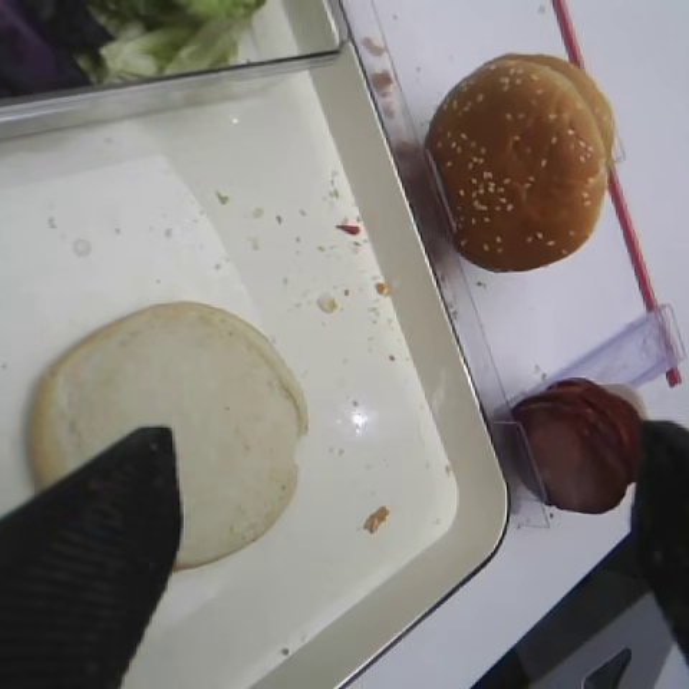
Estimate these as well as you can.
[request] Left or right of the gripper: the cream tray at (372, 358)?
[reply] Left
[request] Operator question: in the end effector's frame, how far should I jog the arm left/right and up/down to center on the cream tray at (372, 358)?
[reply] Left by 1.3 centimetres and down by 6.3 centimetres
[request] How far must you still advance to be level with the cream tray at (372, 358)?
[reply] 17.9 centimetres
